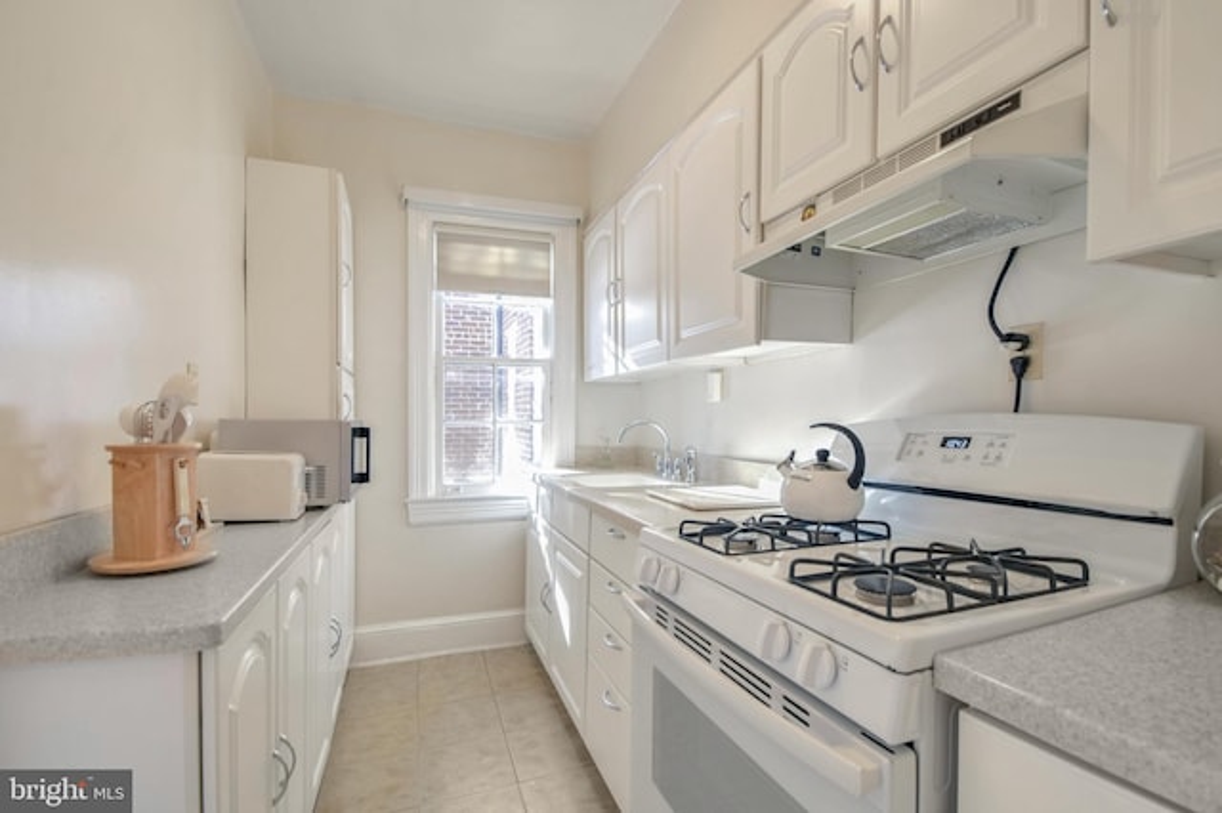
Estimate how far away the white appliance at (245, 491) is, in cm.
151.6
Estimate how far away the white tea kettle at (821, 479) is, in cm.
112.0
